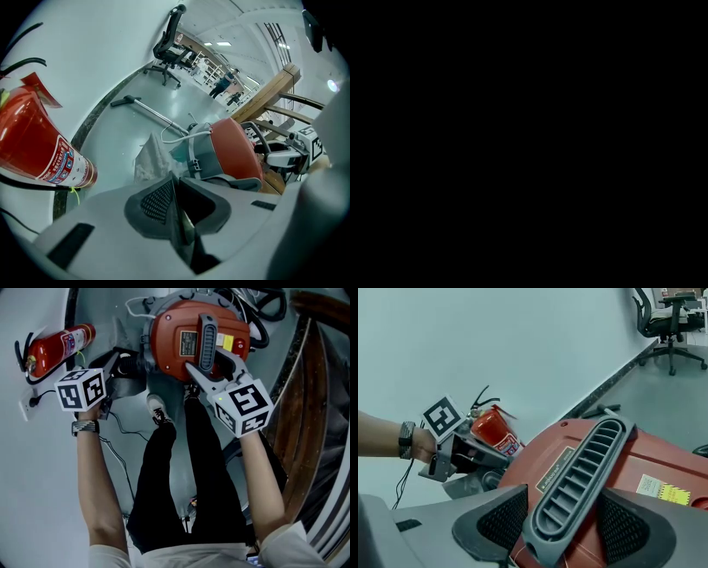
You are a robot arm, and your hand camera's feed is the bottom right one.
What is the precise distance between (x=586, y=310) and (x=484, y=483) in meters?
1.009

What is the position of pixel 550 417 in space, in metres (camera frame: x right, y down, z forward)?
(0.104, -0.061, 0.767)

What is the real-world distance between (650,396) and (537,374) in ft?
2.520

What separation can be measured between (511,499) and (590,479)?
0.195ft

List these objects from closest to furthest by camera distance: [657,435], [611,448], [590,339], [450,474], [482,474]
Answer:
1. [611,448]
2. [450,474]
3. [482,474]
4. [657,435]
5. [590,339]

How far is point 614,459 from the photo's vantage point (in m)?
0.088

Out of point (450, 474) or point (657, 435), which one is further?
point (657, 435)

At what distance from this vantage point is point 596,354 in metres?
0.758

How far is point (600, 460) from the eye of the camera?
9.2 centimetres

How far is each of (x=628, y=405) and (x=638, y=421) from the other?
16.9 centimetres

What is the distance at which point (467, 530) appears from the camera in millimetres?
54

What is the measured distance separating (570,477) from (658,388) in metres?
1.085

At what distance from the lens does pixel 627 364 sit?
3.092 feet

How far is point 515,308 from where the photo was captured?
47.5cm

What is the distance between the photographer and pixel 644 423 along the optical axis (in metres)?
0.549

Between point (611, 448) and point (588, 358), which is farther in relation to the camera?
point (588, 358)

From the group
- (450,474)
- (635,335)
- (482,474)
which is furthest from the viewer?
(635,335)

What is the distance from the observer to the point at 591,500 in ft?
0.256

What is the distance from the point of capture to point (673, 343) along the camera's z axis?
2.131 feet

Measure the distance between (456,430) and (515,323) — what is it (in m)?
0.547

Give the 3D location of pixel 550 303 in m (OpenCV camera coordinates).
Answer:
(0.059, -0.647, 0.517)

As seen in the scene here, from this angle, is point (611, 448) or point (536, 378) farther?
point (536, 378)

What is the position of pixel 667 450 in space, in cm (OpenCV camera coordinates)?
(12.9, 2.4, 8.5)
